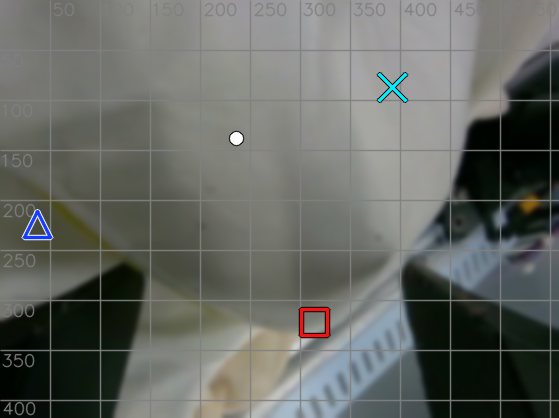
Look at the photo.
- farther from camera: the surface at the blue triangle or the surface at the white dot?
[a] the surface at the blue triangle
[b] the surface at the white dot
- a
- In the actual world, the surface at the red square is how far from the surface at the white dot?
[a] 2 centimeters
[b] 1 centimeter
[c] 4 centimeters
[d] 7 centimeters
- d
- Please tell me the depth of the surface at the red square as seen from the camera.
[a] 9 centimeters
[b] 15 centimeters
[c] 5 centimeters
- b
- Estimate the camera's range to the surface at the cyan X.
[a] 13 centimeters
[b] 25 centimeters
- a
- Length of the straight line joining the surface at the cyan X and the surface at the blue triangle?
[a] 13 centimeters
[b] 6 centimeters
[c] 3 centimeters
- a
